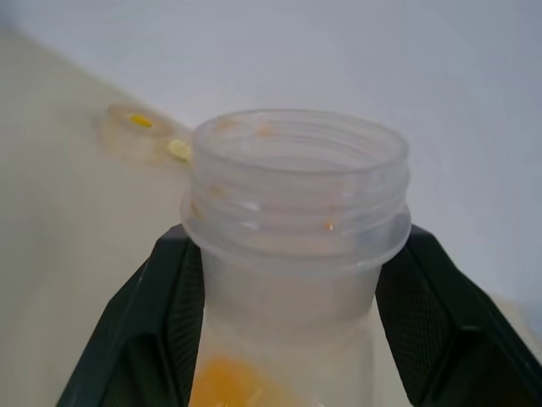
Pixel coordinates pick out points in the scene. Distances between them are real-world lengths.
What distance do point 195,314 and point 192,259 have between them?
0.012 metres

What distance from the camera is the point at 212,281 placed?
0.077 metres

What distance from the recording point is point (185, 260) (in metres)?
0.069

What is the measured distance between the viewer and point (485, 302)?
62 mm

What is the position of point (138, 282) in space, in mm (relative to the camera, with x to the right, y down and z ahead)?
(-25, 15, 64)

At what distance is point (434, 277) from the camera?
6.5 centimetres

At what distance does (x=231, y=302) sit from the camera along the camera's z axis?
0.256 ft

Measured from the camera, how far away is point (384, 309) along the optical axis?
0.261 feet

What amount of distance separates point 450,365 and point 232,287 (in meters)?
0.046

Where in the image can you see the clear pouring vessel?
(296, 195)

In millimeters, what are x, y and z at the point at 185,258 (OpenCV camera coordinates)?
(-17, 11, 70)

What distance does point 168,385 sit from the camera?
64mm

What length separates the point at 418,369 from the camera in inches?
2.67

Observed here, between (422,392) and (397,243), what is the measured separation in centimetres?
3.0
